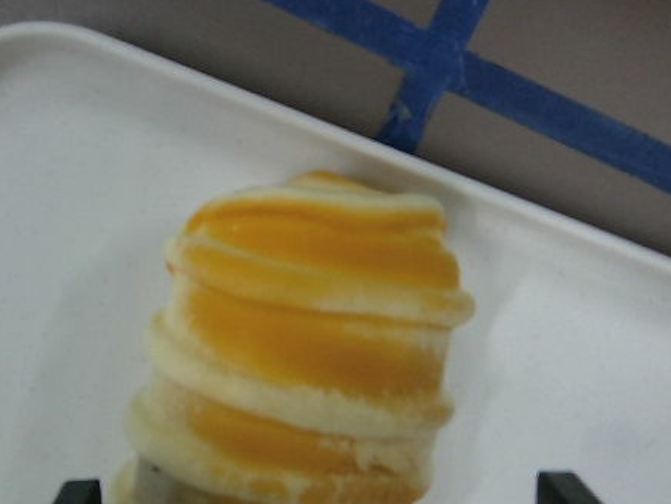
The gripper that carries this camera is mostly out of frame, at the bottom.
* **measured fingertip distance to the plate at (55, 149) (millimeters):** 100
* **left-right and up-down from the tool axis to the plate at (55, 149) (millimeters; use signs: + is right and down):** (-61, -78)
